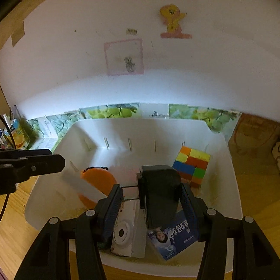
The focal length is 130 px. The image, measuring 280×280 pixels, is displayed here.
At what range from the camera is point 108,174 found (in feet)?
0.741

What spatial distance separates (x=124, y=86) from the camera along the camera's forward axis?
25.0 centimetres

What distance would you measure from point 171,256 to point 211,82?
0.287m

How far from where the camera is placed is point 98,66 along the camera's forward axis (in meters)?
0.226

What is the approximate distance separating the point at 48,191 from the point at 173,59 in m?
0.327

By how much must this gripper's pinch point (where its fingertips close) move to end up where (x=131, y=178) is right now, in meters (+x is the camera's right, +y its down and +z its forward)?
(-0.030, 0.028, 0.136)

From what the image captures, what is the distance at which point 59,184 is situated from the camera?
229 millimetres

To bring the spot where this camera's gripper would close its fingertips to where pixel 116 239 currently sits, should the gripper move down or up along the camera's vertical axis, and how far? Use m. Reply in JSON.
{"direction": "down", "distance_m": 0.093}

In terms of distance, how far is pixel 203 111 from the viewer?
242 mm

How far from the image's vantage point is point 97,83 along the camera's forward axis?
0.254 metres

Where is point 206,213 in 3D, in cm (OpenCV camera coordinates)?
(4.1, 4.6, 6.6)

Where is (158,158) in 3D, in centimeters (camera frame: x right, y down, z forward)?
(3.9, 3.9, 28.8)

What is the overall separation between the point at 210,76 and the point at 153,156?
20.4 centimetres

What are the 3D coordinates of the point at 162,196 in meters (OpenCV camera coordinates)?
(0.018, 0.046, 0.102)

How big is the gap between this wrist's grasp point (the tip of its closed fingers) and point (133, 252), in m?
0.096

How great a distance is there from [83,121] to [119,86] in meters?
0.116

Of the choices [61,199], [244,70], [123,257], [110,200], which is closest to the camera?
[110,200]

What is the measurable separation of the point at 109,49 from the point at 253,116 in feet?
1.076

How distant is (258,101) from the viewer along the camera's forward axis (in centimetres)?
18.8

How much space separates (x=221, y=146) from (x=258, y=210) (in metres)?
0.164

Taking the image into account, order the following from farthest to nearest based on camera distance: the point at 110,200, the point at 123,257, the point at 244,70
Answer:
the point at 244,70
the point at 123,257
the point at 110,200

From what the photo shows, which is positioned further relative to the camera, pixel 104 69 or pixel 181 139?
pixel 181 139

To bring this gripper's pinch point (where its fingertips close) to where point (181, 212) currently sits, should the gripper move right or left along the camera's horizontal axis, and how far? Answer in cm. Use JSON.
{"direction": "right", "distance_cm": 4.7}

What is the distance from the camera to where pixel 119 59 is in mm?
213

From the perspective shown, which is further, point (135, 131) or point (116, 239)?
point (135, 131)

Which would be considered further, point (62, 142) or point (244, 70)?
point (62, 142)

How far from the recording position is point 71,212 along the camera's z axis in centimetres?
21.2
